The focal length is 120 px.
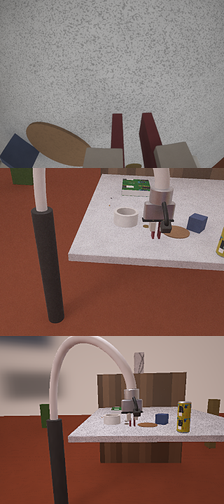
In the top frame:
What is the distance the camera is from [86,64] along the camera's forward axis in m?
0.082

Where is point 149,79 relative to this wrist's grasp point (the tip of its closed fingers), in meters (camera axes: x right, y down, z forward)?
(0.013, -0.033, -0.002)

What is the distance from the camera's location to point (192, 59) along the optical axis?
0.074 metres

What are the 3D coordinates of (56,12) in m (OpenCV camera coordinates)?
(-0.038, -0.049, 0.065)

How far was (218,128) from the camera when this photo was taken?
110mm

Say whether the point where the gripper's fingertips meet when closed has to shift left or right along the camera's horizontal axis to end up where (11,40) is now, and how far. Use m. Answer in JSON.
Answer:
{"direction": "left", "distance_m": 0.104}

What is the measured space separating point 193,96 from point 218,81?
32 mm

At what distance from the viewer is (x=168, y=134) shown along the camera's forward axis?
0.370 ft

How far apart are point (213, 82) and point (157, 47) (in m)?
0.067

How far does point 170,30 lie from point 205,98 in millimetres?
75

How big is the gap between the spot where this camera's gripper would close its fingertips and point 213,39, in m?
0.094

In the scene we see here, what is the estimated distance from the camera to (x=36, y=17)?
0.066 metres

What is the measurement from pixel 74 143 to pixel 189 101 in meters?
0.130

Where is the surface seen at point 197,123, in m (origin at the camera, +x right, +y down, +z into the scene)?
(0.096, 0.044, 0.104)

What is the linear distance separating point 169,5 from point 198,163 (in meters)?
0.224

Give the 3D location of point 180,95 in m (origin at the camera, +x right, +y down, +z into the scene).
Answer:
(0.058, 0.009, 0.089)

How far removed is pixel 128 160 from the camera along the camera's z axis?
14.2 centimetres

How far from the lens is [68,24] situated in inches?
2.74

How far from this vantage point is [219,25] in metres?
0.058

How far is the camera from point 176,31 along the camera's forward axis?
0.218ft

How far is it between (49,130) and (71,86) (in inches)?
2.70
